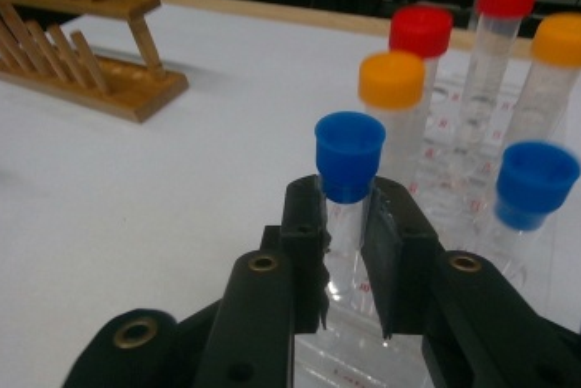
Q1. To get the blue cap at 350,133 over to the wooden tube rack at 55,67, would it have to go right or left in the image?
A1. left

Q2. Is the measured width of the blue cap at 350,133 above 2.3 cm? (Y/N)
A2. N.

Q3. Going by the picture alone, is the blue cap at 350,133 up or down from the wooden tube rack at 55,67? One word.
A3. down

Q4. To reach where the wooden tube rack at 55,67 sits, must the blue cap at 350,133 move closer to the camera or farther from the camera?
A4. farther

